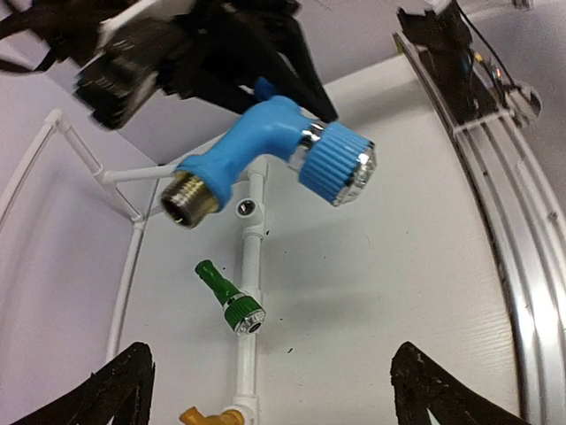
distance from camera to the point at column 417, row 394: 7.3cm.
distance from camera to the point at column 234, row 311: 29.1cm.
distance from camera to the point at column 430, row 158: 38.1cm.
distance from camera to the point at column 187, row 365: 43.6cm.
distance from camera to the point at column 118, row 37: 9.3cm.
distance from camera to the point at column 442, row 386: 6.2cm.
